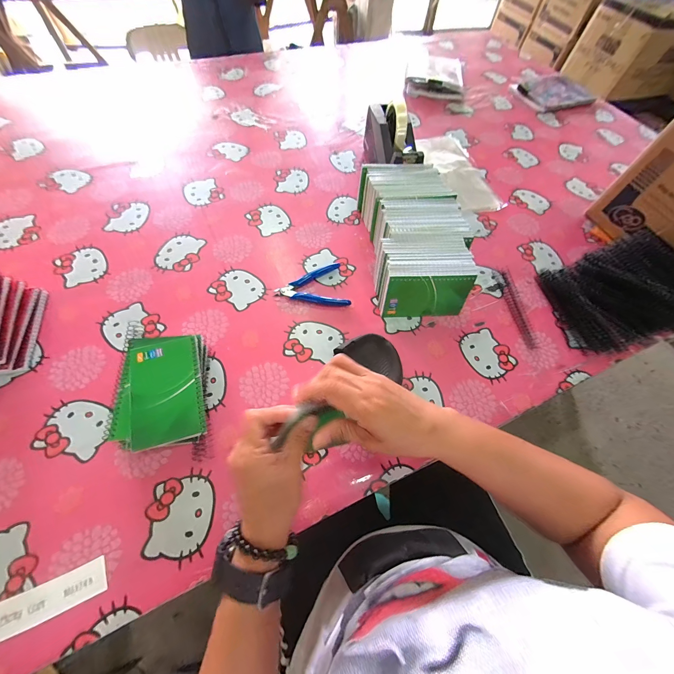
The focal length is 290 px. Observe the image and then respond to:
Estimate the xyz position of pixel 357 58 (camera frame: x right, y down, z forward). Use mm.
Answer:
(70, -924, 953)

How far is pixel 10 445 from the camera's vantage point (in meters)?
0.34

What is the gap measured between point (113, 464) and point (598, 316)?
721 millimetres

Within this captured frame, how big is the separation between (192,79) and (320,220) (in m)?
0.65

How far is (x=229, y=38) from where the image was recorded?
125.0 centimetres

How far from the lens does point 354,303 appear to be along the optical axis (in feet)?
1.54

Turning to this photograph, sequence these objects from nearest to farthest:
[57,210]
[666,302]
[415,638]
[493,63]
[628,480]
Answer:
[415,638] → [666,302] → [57,210] → [493,63] → [628,480]

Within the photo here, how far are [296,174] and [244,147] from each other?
15.0cm

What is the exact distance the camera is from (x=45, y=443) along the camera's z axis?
1.142 ft

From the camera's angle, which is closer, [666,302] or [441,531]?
[441,531]

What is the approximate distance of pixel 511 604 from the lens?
201mm

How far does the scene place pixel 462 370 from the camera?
0.43m

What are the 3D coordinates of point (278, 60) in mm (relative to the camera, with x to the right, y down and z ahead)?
(-180, -860, 891)

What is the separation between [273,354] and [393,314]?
0.20 meters

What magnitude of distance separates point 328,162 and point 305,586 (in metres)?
0.80

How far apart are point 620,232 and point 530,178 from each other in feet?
0.72

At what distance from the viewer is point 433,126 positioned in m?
0.76

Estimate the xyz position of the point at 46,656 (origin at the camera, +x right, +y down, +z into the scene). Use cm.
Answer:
(-27.3, 30.0, 26.9)

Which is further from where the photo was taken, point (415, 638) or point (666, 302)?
point (666, 302)

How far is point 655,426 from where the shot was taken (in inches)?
50.19

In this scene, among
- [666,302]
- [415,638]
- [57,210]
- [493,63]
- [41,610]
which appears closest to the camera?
[415,638]

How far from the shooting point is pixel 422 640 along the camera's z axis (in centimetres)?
18.4

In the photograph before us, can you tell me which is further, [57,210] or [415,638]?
[57,210]
